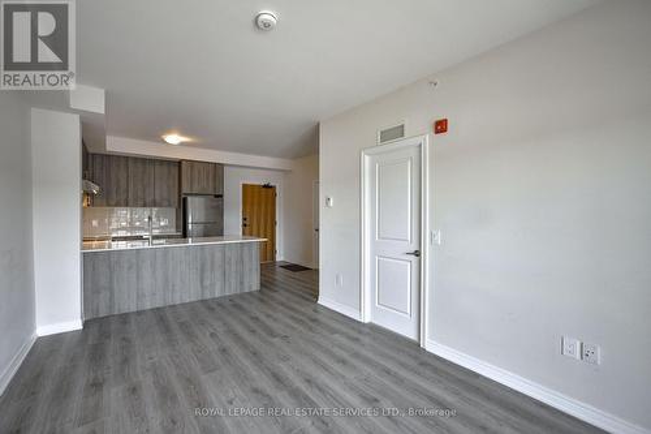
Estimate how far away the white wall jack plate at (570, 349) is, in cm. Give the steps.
Endpoints: (570, 337), (570, 357)
True size ~ 13.4 cm
Size in the image = 357 - 337 = 20 px
Focal length ~ 290 px
Distance from the camera = focal length * true size / size in the image = 290 * 13.4 / 20 = 194.3 cm
